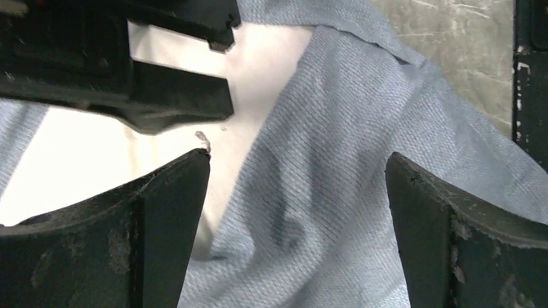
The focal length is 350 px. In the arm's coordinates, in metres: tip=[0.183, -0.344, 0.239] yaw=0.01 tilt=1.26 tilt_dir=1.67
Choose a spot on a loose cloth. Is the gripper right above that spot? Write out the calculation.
Loose cloth: at (324, 161)
Spot straight below the gripper: (328, 181)
Offset right in the image ≈ -0.001 m
Offset up in the image ≈ 0.012 m
Image right, in the arm's axes = (cos(yaw), sin(yaw)) = (cos(0.01), sin(0.01)) = (1.000, 0.010)
Image up, in the arm's axes = (-sin(yaw), cos(yaw)) = (-0.010, 1.000)
Move = offset right * image right + offset up * image up = -0.001 * (1.000, 0.010) + 0.012 * (-0.010, 1.000) = (-0.001, 0.012) m
Target = tip + move = (0.183, -0.344) + (-0.001, 0.012) = (0.182, -0.332) m
Length of the move = sqrt((-0.001)^2 + 0.012^2) = 0.012 m
Lined up (within 0.02 m)? 0.012 < 0.02, so yes
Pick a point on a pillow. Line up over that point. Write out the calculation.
Pillow: at (112, 153)
Spot straight below the gripper: (328, 181)
Offset right in the image ≈ -0.129 m
Offset up in the image ≈ 0.016 m
Image right, in the arm's axes = (cos(yaw), sin(yaw)) = (cos(0.01), sin(0.01)) = (1.000, 0.010)
Image up, in the arm's axes = (-sin(yaw), cos(yaw)) = (-0.010, 1.000)
Move = offset right * image right + offset up * image up = -0.129 * (1.000, 0.010) + 0.016 * (-0.010, 1.000) = (-0.129, 0.015) m
Target = tip + move = (0.183, -0.344) + (-0.129, 0.015) = (0.054, -0.329) m
Length of the move = sqrt((-0.129)^2 + 0.015^2) = 0.130 m
Lined up before moving (within 0.02 m)? 0.130 >= 0.02, so no
